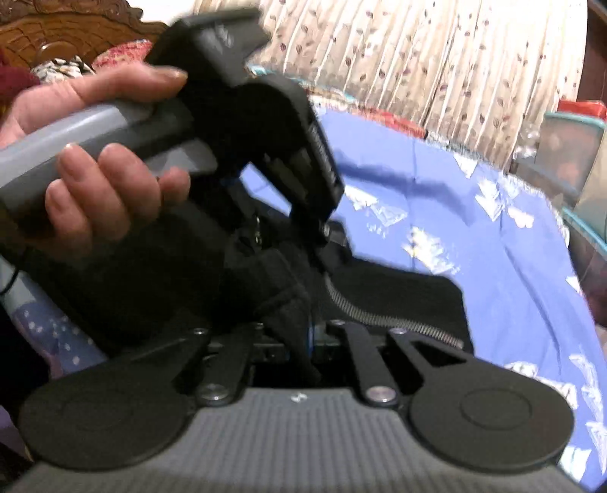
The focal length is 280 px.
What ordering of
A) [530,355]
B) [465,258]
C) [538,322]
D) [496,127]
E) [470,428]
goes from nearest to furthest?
[470,428]
[530,355]
[538,322]
[465,258]
[496,127]

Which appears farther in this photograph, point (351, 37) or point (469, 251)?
point (351, 37)

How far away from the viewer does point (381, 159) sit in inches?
21.19

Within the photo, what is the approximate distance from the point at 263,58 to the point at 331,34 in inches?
14.78

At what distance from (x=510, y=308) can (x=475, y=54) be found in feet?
4.03

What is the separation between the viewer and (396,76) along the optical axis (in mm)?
1086

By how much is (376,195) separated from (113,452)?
50.8cm

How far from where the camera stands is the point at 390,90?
3.723ft

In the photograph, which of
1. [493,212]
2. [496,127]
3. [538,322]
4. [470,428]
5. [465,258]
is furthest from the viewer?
[496,127]

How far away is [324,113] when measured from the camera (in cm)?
60.9

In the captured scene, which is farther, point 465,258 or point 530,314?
point 465,258

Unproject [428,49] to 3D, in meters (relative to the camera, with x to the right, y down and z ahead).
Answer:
(0.565, -0.894, 0.958)

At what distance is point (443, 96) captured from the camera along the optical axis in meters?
1.05

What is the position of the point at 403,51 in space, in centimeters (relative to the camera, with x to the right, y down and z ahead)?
(45.7, -89.4, 100.8)

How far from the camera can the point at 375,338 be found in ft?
0.29

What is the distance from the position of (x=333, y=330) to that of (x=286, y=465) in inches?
2.41

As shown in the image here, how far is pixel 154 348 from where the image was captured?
7.2 centimetres

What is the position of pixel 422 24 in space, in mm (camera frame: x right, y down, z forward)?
(540, -1010, 899)

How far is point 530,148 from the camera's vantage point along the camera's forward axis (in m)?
0.92

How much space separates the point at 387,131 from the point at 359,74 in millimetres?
777

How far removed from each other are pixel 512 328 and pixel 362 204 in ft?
0.94

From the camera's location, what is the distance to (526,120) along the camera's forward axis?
893mm

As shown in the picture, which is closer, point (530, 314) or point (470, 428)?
point (470, 428)
